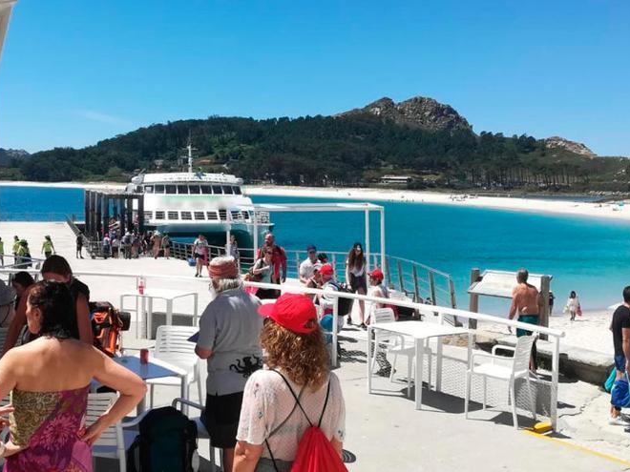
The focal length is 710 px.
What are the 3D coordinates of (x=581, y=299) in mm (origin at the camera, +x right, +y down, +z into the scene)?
(12014, 2883, 32253)

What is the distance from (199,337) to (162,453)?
0.69 meters

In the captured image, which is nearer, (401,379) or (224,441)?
(224,441)

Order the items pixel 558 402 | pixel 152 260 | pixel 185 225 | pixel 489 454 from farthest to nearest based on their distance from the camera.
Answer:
pixel 185 225 > pixel 152 260 > pixel 558 402 > pixel 489 454

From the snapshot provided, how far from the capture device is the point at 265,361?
2671 mm

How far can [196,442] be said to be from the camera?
4.07 meters

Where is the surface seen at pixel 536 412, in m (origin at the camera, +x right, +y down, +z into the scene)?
(2.03, 1.62, 6.55)

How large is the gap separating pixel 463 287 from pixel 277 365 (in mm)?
34486

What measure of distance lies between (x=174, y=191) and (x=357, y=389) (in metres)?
34.1

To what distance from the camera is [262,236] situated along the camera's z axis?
120ft

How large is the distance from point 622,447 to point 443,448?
233cm

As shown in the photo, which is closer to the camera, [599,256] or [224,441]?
[224,441]

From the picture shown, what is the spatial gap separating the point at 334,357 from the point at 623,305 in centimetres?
295

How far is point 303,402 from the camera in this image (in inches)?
103

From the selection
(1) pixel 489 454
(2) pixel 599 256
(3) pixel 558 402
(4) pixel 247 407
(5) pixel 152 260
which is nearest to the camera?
(4) pixel 247 407

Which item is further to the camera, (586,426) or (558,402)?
(558,402)

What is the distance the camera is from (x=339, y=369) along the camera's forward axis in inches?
302

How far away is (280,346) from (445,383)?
16.4 feet

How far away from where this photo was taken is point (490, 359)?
8.51 m

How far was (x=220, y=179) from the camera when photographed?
40530 millimetres

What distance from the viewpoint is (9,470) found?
2.66 m

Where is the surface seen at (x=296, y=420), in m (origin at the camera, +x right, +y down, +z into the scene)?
(-0.07, 0.69, 2.63)

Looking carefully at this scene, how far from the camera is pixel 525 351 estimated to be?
20.7ft
